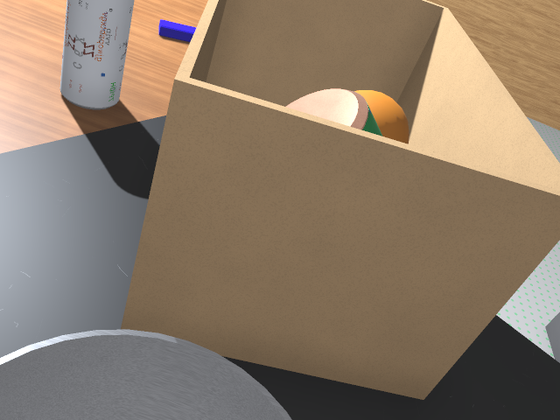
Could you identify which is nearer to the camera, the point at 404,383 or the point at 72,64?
the point at 404,383

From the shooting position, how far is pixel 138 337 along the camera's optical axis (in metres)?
0.250

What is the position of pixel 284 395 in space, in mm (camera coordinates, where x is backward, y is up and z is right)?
(-324, -112, 3)

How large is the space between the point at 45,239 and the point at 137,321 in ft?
0.319

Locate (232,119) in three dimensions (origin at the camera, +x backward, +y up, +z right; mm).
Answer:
(-232, 39, -21)

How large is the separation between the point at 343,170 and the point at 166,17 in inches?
21.94

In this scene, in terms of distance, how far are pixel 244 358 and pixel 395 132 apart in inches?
7.05

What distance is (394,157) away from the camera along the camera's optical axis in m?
0.242

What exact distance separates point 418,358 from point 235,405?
0.420 ft

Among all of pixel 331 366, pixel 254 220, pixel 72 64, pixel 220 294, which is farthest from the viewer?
pixel 72 64

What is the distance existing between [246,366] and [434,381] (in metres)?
0.120

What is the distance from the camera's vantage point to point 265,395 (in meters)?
0.246

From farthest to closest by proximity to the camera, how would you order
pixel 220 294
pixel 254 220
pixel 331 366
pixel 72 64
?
1. pixel 72 64
2. pixel 331 366
3. pixel 220 294
4. pixel 254 220

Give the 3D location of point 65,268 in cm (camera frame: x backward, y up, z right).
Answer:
(-34.5, -3.7, -13.8)

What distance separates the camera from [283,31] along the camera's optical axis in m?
0.504

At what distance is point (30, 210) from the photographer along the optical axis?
14.73 inches

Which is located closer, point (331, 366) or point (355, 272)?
point (355, 272)

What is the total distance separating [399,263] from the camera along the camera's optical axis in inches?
11.07

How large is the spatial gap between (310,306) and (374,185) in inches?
3.44

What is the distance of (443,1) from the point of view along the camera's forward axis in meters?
3.092

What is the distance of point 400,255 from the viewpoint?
277 mm

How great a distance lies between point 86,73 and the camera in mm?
468
